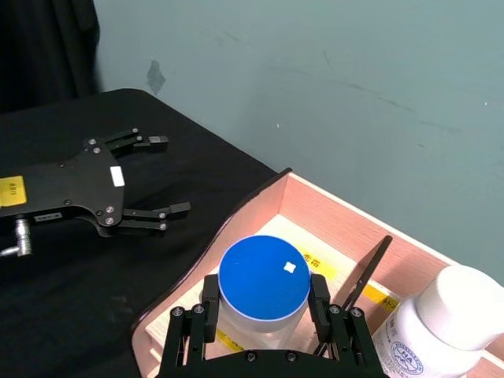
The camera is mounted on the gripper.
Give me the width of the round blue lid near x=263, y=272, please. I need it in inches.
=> 1.8 inches
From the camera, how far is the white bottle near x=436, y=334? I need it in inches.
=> 6.1 inches
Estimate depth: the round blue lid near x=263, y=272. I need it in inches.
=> 6.1 inches
